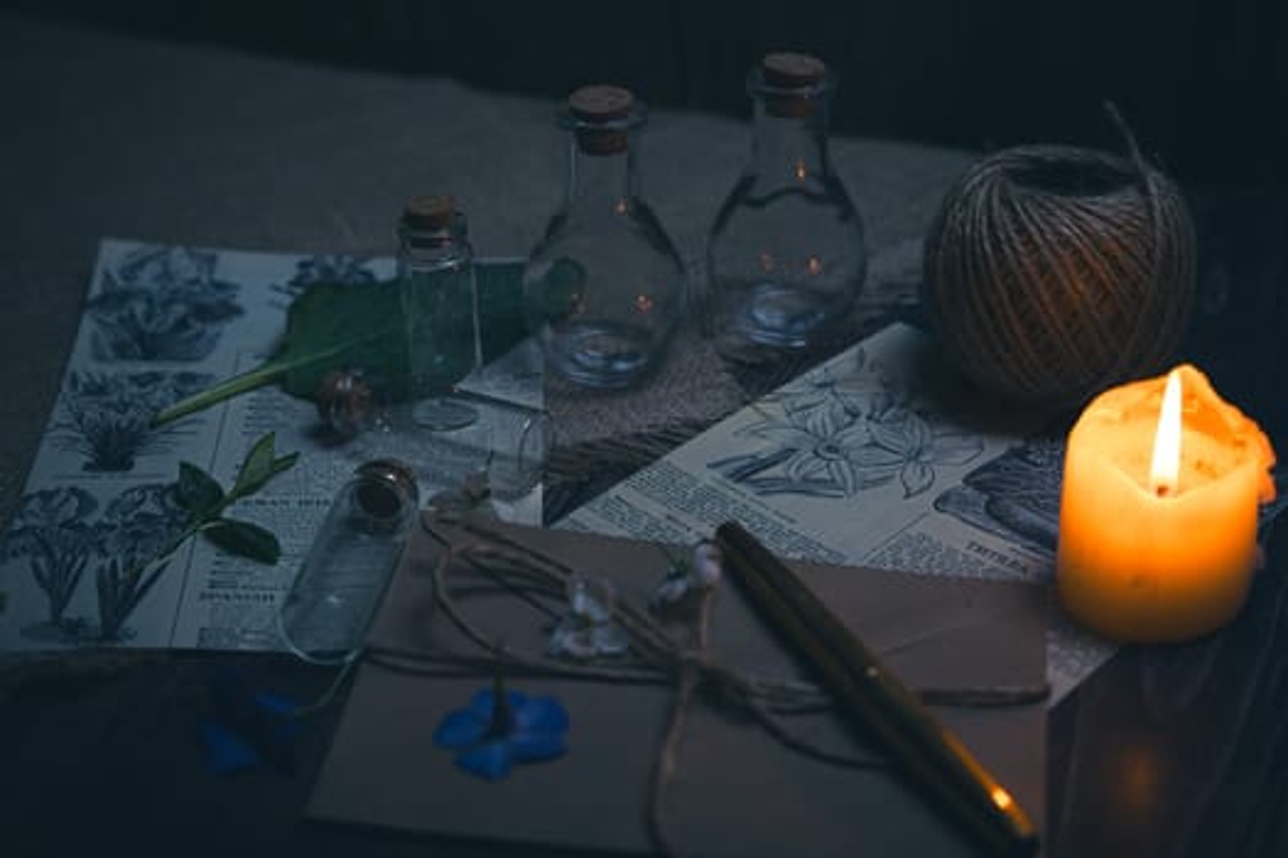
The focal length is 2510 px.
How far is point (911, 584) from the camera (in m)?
0.689
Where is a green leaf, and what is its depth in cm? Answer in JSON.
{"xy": [364, 334], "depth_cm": 79.8}
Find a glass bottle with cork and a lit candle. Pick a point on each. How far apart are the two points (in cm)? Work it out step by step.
Glass bottle with cork: at (786, 226), depth ≈ 81.0 cm
Lit candle: at (1161, 511), depth ≈ 65.4 cm
Difference across the image ≈ 12.4 cm
Depth difference = 81.0 - 65.4 = 15.6 cm
Distance = sqrt(difference across the image^2 + depth difference^2) = sqrt(12.4^2 + 15.6^2) = 19.9 cm
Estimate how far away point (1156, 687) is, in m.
0.667
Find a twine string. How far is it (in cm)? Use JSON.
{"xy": [1061, 270], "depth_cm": 72.8}
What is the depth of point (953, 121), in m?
0.953
